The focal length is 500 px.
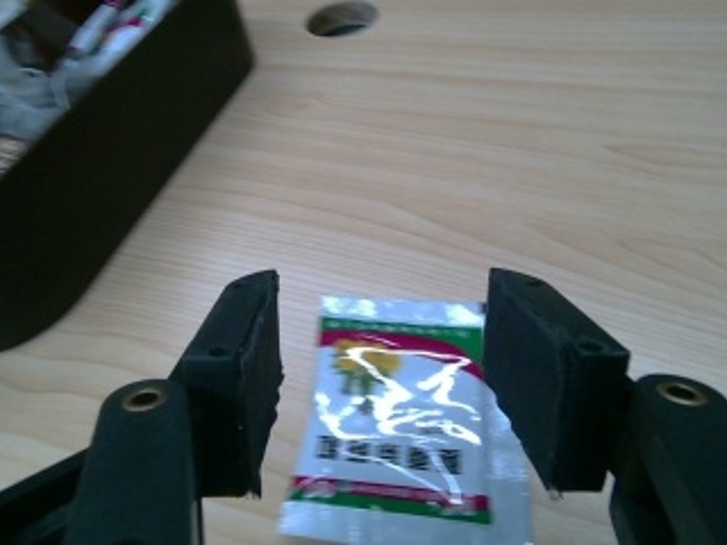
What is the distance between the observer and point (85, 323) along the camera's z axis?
0.667 feet

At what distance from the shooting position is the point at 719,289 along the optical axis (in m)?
0.179

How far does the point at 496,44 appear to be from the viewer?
0.289 m

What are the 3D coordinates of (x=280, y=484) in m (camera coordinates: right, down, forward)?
(-0.026, 0.067, 0.156)

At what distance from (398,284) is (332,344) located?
0.036m

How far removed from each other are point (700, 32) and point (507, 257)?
0.188 metres

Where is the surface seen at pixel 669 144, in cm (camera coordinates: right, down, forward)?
(13.6, -5.7, 22.4)

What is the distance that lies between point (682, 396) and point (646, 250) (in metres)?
0.142

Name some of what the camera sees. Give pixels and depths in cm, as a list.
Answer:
- packet (396, 434): 16.0 cm

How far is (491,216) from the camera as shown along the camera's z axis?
21.1cm

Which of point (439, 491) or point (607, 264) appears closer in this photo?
point (439, 491)

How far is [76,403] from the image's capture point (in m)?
0.181

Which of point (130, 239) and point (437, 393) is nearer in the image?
point (437, 393)

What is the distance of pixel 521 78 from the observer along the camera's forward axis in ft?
0.874

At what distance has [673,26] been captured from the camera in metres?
0.277

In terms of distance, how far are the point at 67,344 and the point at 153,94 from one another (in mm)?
120

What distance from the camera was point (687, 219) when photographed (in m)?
0.198

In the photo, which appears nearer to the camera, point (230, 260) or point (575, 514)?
point (575, 514)
